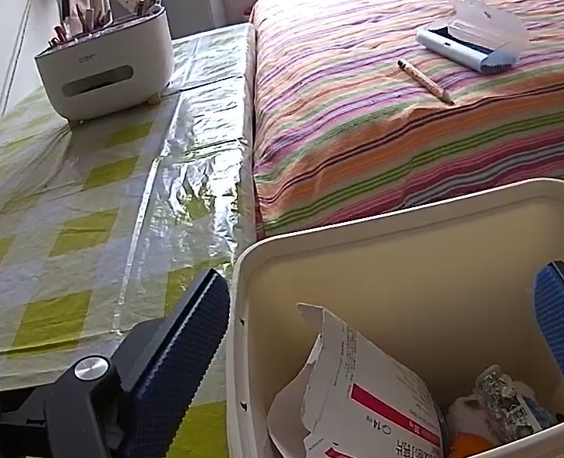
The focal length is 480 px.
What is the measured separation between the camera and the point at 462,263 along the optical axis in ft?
0.94

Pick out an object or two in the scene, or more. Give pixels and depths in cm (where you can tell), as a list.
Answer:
- pencil [425,82]: 45.3 cm
- crumpled wrapper [499,397]: 27.7 cm
- open blue case [468,40]

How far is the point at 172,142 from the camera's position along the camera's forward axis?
19.84 inches

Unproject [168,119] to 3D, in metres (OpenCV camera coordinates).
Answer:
(-0.146, -0.131, 0.582)

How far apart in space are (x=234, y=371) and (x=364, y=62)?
18.30 inches

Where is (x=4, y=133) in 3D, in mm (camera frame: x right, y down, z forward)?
(-511, -143, 752)

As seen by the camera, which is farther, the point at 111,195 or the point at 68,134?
the point at 68,134

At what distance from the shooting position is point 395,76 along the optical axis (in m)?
0.50

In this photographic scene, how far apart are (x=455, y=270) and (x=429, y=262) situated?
0.73 inches

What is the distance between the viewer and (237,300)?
24.8 centimetres

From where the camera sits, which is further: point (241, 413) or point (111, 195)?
point (111, 195)

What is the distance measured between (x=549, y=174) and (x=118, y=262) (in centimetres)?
40.0

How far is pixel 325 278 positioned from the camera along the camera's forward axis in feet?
0.95

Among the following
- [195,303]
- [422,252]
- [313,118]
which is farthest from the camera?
[313,118]

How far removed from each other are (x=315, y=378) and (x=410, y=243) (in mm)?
124

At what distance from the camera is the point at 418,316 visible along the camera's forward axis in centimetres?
30.2

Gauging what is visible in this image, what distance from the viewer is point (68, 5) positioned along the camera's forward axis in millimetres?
1631

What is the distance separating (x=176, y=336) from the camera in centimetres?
9.8
